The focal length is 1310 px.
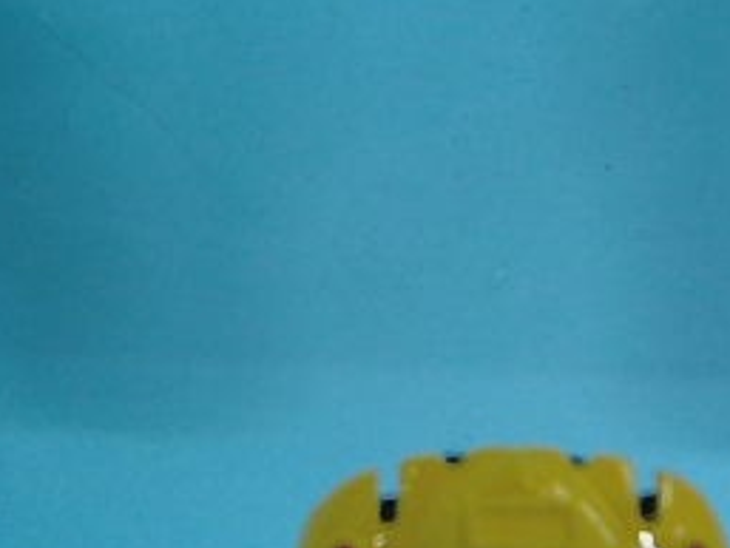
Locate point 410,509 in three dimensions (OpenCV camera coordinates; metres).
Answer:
(0.005, 0.023, 0.133)

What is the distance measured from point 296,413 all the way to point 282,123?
68mm

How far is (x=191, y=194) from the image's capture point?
259 millimetres

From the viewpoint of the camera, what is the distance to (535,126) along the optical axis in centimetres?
24.4

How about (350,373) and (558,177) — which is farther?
(350,373)

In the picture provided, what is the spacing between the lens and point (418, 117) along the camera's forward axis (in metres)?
0.246

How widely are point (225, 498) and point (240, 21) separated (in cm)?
11.4

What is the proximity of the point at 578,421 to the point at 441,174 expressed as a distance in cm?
6.4

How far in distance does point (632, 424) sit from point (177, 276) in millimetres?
99

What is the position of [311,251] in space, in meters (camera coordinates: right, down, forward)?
(-0.011, -0.005, 0.263)

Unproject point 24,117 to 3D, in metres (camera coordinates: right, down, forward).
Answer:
(-0.066, -0.030, 0.254)

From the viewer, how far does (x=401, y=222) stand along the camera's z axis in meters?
0.257

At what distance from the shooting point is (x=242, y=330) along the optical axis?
0.275 metres

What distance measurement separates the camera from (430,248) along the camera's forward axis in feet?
0.852

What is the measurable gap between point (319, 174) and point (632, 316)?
69 mm

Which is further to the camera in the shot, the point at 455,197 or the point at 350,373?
the point at 350,373

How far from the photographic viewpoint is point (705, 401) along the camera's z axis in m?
0.271

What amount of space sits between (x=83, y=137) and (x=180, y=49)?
2.8cm

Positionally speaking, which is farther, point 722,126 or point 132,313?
point 132,313

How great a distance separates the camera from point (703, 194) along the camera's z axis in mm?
248

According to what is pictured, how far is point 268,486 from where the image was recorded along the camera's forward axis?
0.296 m
